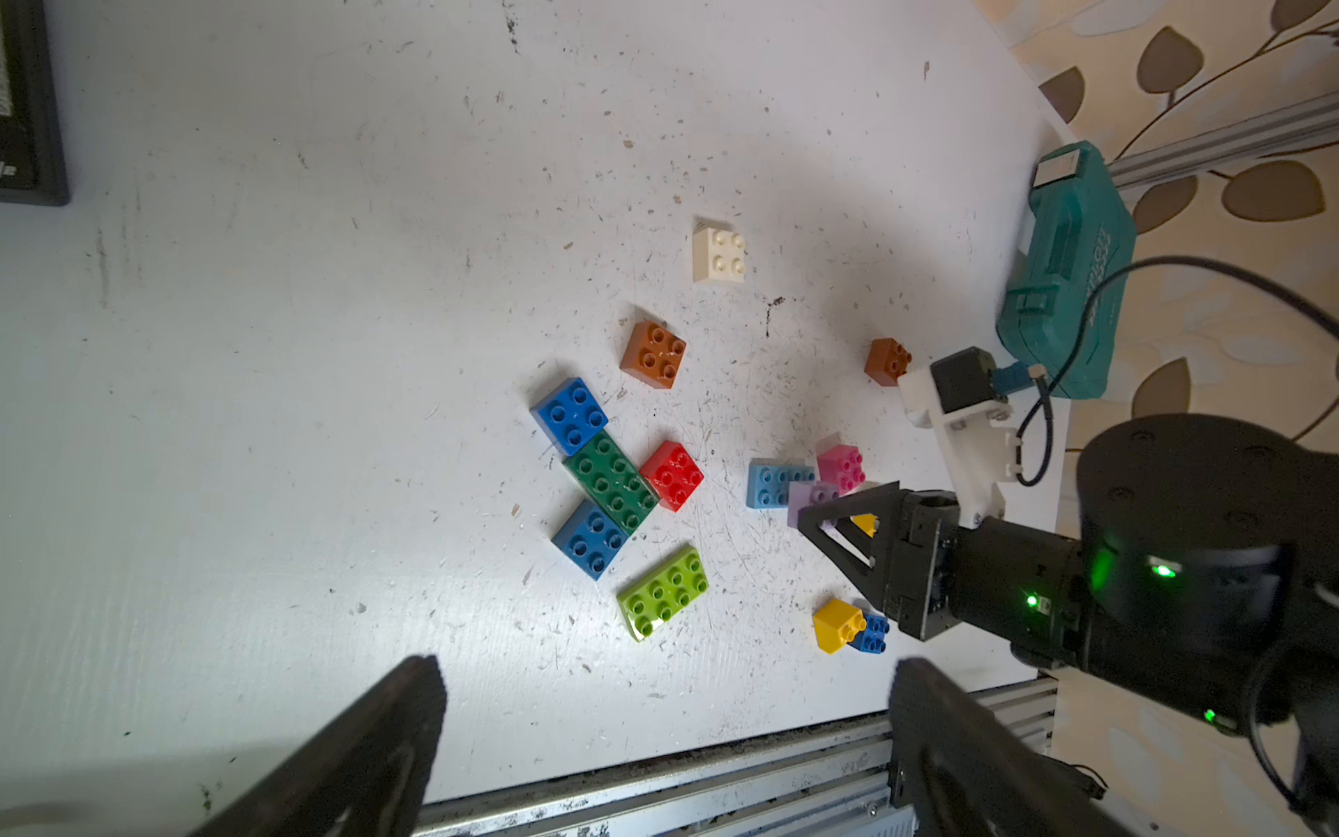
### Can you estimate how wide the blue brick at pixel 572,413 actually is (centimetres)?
3.3 centimetres

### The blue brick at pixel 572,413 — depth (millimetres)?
269 millimetres

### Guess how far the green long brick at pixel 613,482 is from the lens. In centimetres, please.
29.3 centimetres

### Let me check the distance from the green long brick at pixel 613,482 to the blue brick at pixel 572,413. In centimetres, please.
5.1 centimetres

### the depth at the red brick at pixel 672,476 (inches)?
12.1 inches

